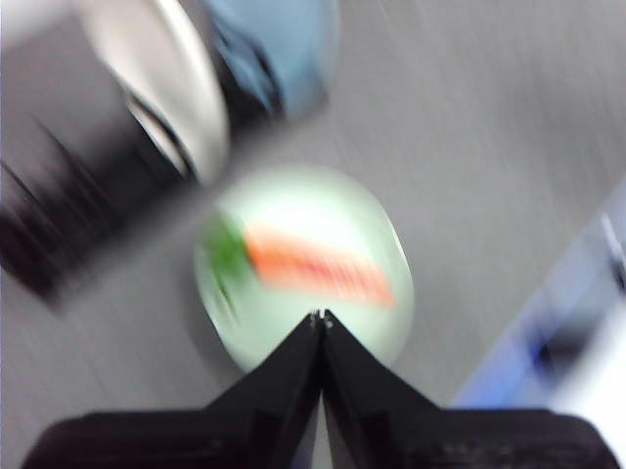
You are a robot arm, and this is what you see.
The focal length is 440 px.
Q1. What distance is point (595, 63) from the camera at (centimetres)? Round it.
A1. 61 cm.

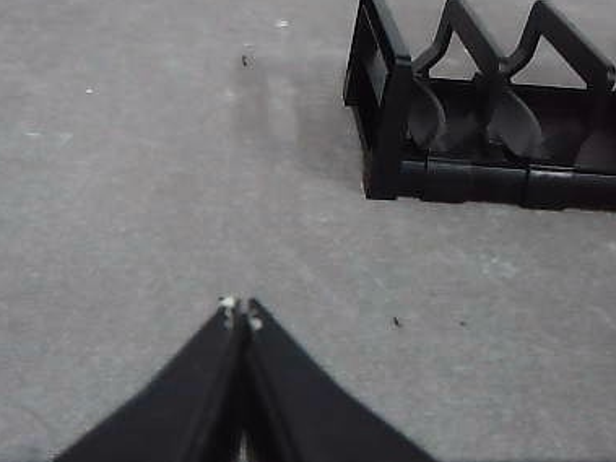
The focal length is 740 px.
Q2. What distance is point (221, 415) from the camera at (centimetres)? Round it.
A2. 10 cm.

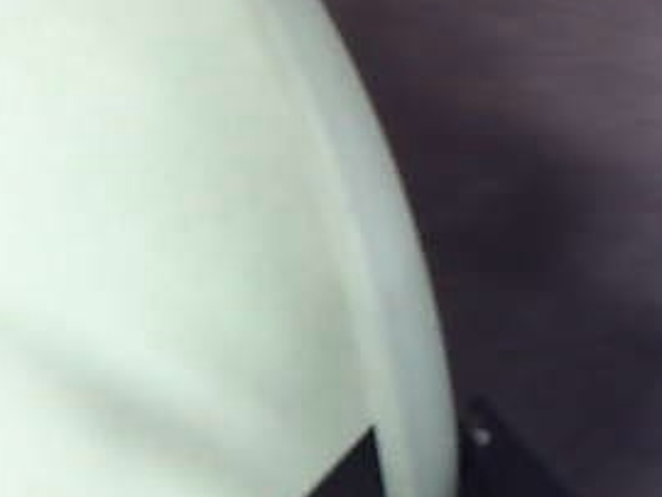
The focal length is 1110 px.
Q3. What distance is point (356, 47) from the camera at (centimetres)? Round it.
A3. 21 cm.

